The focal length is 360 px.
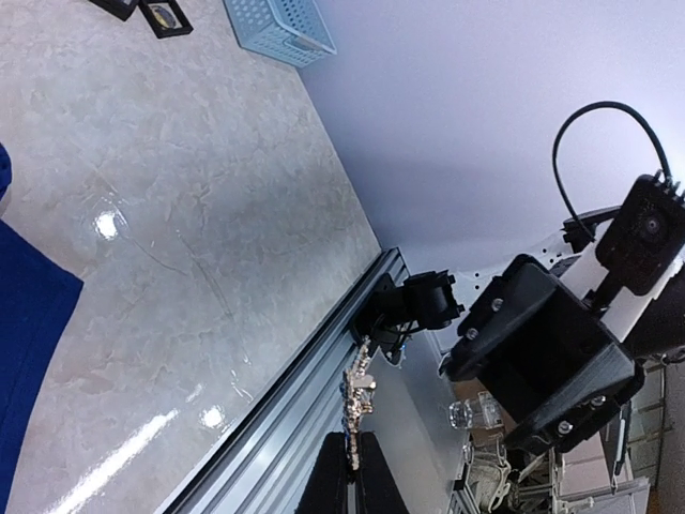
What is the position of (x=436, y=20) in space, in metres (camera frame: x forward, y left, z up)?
(0.607, -0.179, 0.446)

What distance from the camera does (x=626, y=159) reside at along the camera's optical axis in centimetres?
55.4

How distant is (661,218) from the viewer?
0.398 ft

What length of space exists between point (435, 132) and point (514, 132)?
0.154 metres

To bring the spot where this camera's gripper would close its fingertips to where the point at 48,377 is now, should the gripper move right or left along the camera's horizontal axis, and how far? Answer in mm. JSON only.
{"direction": "left", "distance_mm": 208}

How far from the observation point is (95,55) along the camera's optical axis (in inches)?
11.71

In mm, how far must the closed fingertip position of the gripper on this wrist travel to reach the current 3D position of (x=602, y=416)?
146

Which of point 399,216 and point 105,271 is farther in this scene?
point 399,216

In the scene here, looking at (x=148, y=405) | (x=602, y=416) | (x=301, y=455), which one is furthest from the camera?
(x=301, y=455)

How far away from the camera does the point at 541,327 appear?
0.169 metres

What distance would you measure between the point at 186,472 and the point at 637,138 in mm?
844

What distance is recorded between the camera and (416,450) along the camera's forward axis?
61.4 centimetres

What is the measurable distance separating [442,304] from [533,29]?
528 mm

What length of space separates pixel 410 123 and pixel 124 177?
550 millimetres

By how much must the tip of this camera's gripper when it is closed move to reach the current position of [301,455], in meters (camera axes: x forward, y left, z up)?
(0.291, 0.047, -0.175)

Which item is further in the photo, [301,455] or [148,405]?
[301,455]

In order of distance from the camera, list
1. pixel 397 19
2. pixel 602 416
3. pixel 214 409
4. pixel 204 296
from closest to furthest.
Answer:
pixel 602 416 → pixel 214 409 → pixel 204 296 → pixel 397 19

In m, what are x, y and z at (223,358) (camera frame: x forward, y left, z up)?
(0.348, 0.117, -0.101)

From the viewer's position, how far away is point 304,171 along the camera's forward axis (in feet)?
1.920

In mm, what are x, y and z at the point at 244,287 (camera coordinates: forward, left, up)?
(404, 107, -36)

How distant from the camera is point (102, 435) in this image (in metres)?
0.219

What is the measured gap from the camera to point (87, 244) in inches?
10.18

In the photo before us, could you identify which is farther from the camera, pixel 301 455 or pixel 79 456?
pixel 301 455

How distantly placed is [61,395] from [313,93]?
723mm

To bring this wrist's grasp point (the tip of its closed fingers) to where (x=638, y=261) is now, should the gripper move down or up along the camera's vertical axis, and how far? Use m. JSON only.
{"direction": "up", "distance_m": 0.049}

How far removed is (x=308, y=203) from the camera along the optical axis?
0.567 metres

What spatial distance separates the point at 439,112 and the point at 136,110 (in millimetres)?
537
